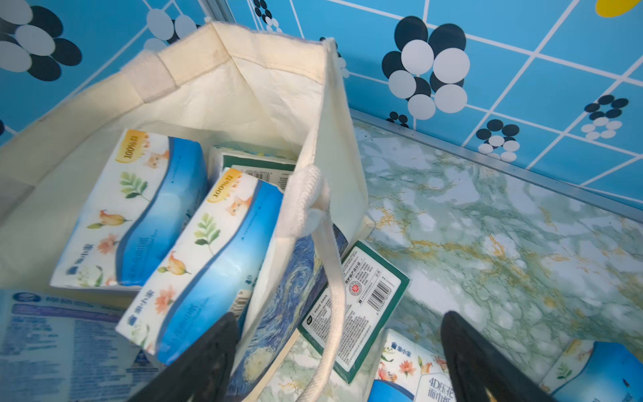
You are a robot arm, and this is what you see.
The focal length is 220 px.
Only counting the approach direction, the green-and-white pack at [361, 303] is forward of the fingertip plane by 14.3 cm.
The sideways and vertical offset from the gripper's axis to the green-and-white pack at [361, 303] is 3.5 cm right and 16.0 cm down.
